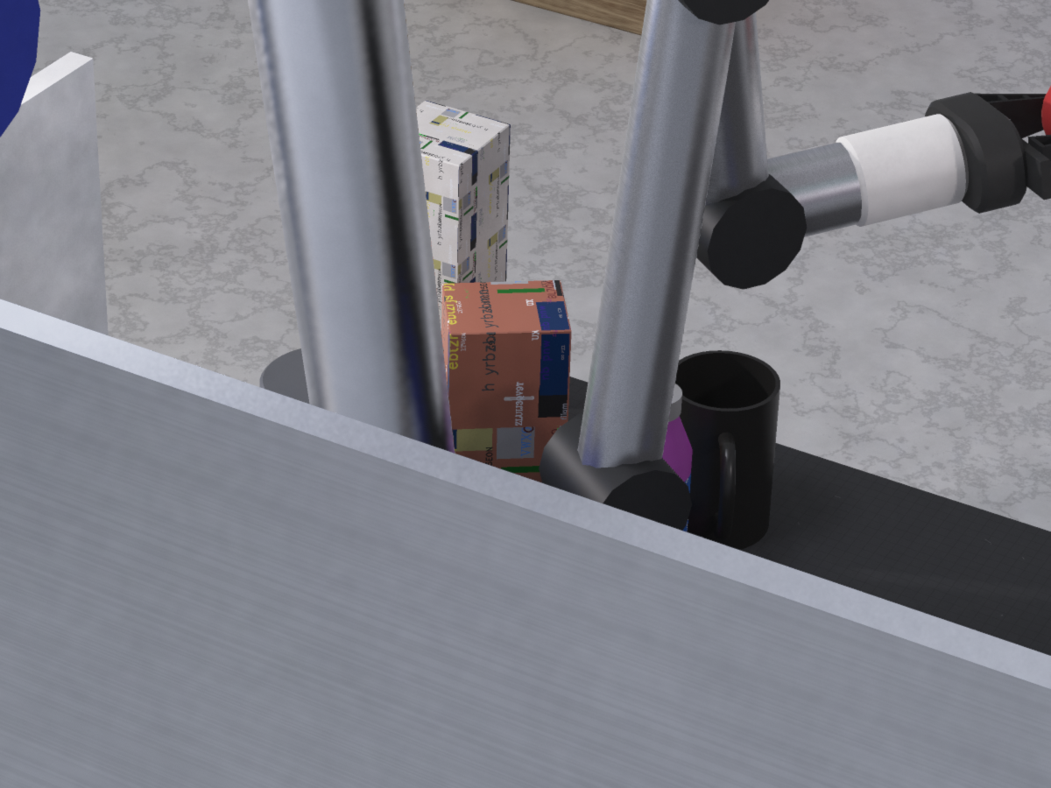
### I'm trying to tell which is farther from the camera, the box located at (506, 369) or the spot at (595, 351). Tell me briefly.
The box located at (506, 369) is more distant.

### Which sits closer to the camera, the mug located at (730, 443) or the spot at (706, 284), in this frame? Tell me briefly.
The mug located at (730, 443), it seems.

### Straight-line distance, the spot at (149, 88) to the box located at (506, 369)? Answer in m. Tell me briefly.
About 2.03 m apart.

